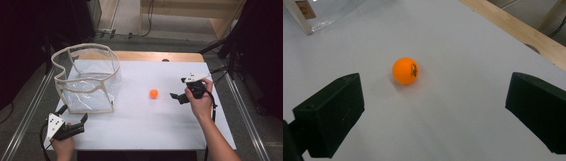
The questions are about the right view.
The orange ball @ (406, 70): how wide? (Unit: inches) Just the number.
1.5
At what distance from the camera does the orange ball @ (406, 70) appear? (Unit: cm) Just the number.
20.5
